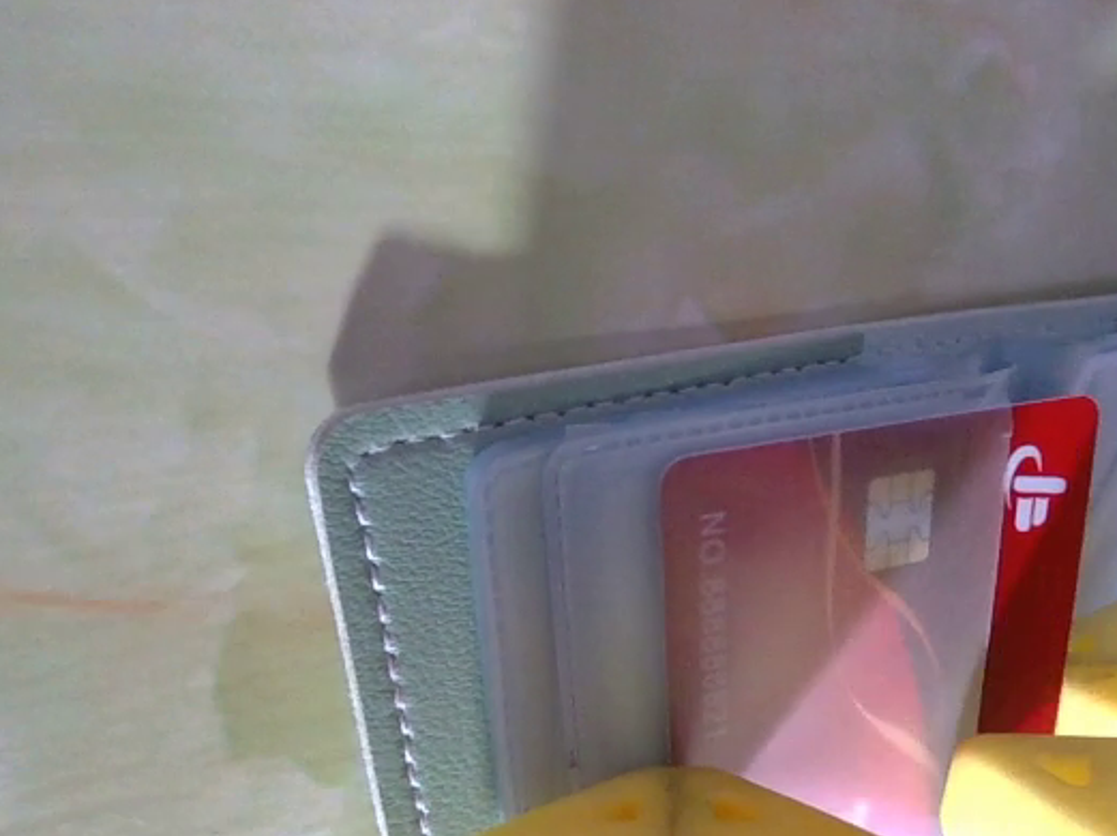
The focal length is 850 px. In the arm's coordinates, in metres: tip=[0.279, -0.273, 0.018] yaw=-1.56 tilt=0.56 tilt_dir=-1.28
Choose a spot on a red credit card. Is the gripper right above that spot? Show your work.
Red credit card: pixel (847, 571)
Spot straight below the gripper: (674, 759)
Offset right in the picture ≈ 0.020 m
Offset up in the picture ≈ 0.021 m
Picture right, in the arm's axes = (cos(yaw), sin(yaw)) = (cos(-1.56), sin(-1.56)) = (0.011, -1.000)
Picture up, in the arm's axes = (-sin(yaw), cos(yaw)) = (1.000, 0.011)
Move = offset right × picture right + offset up × picture up = 0.020 × (0.011, -1.000) + 0.021 × (1.000, 0.011) = (0.021, -0.020) m
Goal = tip + move = (0.279, -0.273) + (0.021, -0.020) = (0.300, -0.293) m
Distance to move = √(0.021² + (-0.020)²) = 0.029 m
Lined up (within 0.02 m)? 0.029 ≥ 0.02, so no
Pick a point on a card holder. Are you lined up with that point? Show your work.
Card holder: pixel (391, 464)
Spot straight below the gripper: (674, 759)
Offset right in the picture ≈ -0.027 m
Offset up in the picture ≈ 0.039 m
Picture right, in the arm's axes = (cos(yaw), sin(yaw)) = (cos(-1.56), sin(-1.56)) = (0.011, -1.000)
Picture up, in the arm's axes = (-sin(yaw), cos(yaw)) = (1.000, 0.011)
Move = offset right × picture right + offset up × picture up = -0.027 × (0.011, -1.000) + 0.039 × (1.000, 0.011) = (0.039, 0.027) m
Goal = tip + move = (0.279, -0.273) + (0.039, 0.027) = (0.318, -0.246) m
Distance to move = √(0.039² + 0.027²) = 0.047 m
Lined up (within 0.02 m)? 0.047 ≥ 0.02, so no
